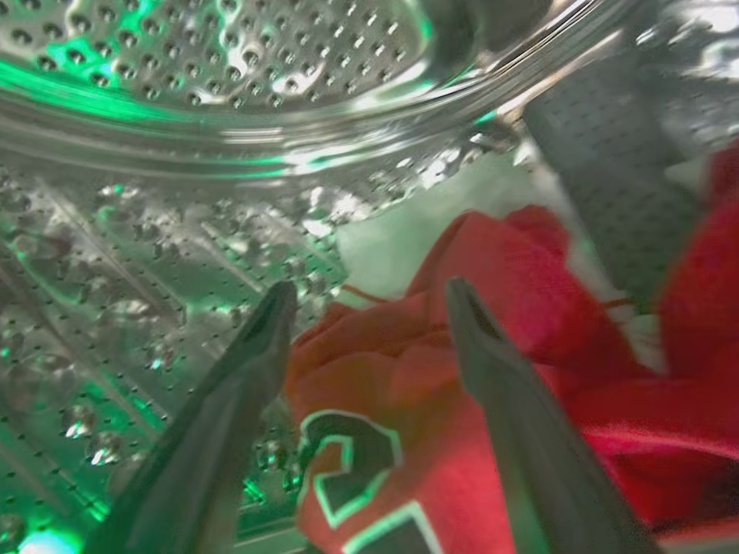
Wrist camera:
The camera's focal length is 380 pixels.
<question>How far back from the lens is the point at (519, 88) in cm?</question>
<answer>27.6</answer>
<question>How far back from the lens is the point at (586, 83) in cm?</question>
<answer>24.7</answer>
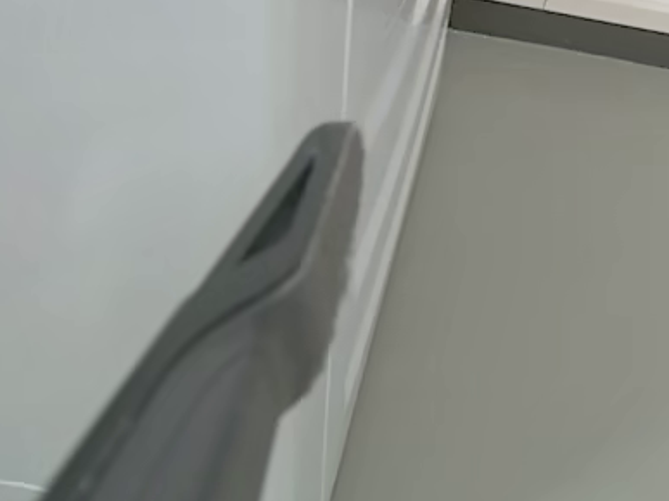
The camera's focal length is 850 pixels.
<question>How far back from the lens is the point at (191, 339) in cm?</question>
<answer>8.4</answer>
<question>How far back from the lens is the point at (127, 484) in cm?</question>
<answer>7.4</answer>
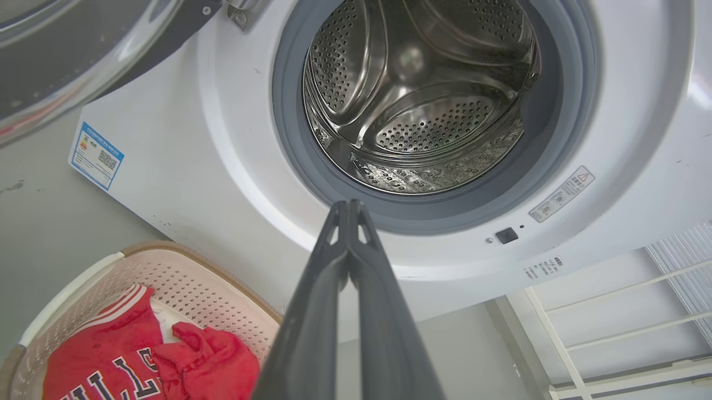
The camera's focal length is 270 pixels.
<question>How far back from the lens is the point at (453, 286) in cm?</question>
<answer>42.6</answer>
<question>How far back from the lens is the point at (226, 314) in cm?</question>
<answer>44.5</answer>
